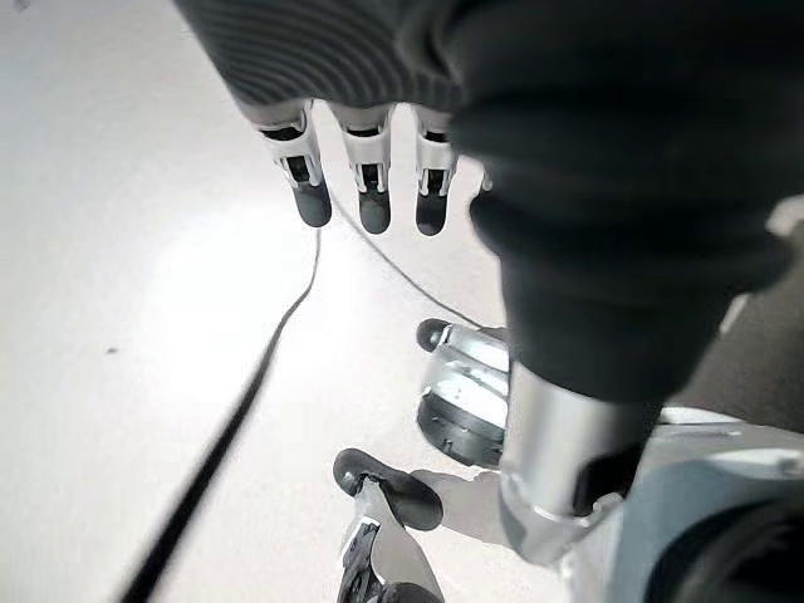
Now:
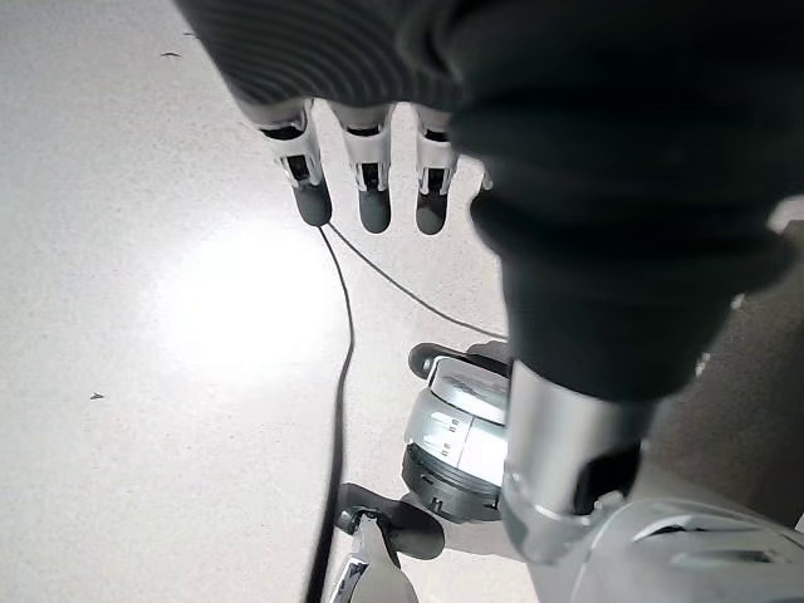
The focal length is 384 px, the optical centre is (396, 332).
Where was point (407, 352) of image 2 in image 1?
[413, 330]
